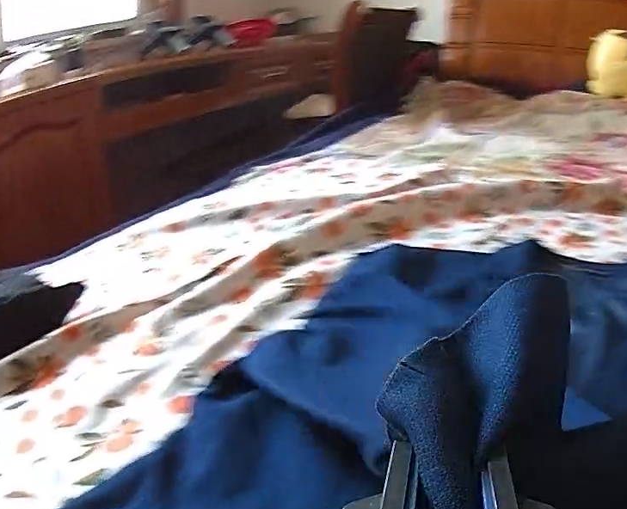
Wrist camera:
Depth comparison between pixel (x=268, y=40) and pixel (x=328, y=334): which is farther? pixel (x=268, y=40)
Depth comparison between pixel (x=63, y=501) and pixel (x=288, y=82): which is farther? pixel (x=288, y=82)
Depth comparison between pixel (x=531, y=39) and pixel (x=146, y=113): which is farther? pixel (x=531, y=39)
What is the Euclidean distance between pixel (x=268, y=40) and pixel (x=146, y=113) in feet? 2.3
Distance of pixel (x=513, y=125) from the lens in feet? 4.2
